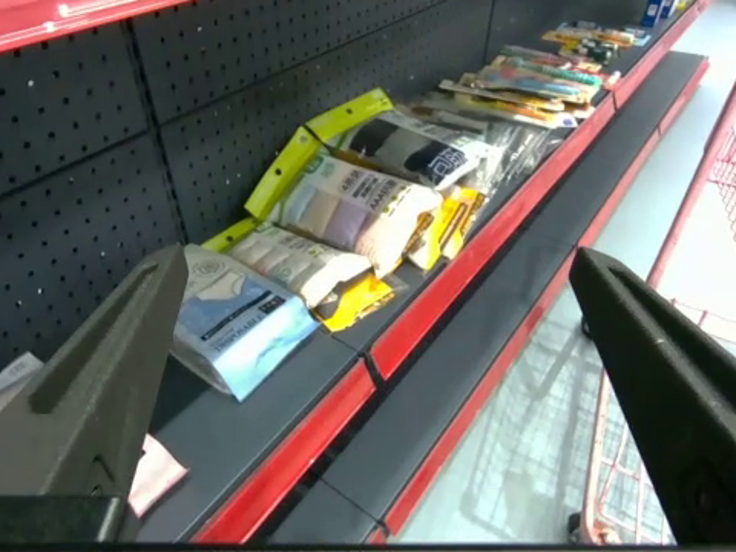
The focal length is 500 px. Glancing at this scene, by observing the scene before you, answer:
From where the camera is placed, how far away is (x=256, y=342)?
0.495 metres

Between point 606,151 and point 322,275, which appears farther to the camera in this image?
point 606,151

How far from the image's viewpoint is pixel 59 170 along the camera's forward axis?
1.668ft

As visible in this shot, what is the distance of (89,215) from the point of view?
555 millimetres

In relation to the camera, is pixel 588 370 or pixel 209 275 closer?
pixel 209 275

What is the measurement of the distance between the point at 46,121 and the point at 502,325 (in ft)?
2.913

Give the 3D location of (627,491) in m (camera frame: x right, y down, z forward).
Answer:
(0.486, 0.406, 0.968)

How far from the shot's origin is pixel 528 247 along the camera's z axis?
127.4cm

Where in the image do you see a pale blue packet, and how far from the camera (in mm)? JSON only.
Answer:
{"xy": [238, 321], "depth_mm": 506}

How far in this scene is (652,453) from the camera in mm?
103

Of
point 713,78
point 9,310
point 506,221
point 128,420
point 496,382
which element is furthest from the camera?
point 713,78

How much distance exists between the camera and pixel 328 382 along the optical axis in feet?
1.693

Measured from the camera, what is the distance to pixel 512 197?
0.772 m

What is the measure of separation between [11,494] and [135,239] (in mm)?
604

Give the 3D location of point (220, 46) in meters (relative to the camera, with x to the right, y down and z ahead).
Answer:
(-0.179, -0.274, 0.600)

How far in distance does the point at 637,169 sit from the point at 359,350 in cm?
144.5

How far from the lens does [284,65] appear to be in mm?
690
